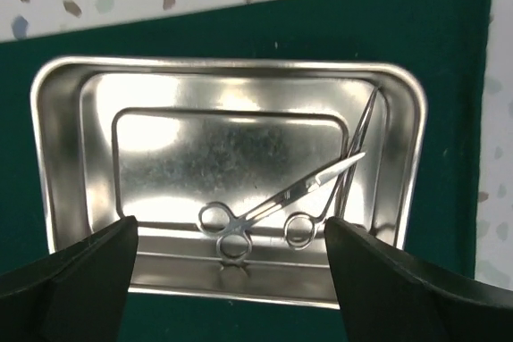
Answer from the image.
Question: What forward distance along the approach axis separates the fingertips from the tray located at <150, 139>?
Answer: 11.4 cm.

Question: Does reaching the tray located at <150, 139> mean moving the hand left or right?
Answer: Left.

